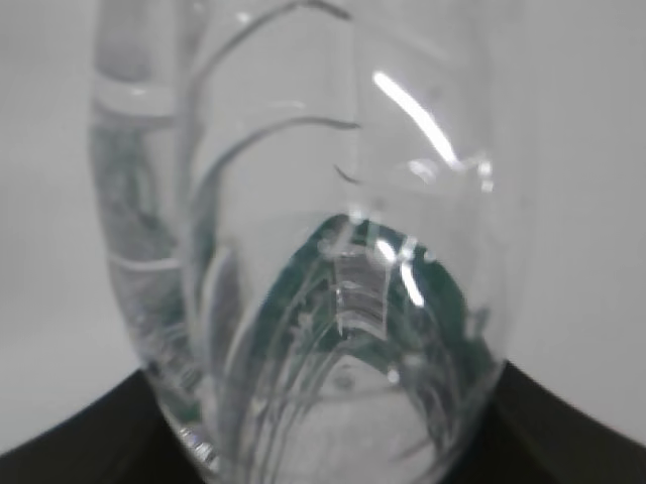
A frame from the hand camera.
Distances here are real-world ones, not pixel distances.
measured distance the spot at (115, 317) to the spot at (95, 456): 11 inches
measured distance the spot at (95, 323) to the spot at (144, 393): 10 inches
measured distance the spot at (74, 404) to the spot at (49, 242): 4 inches
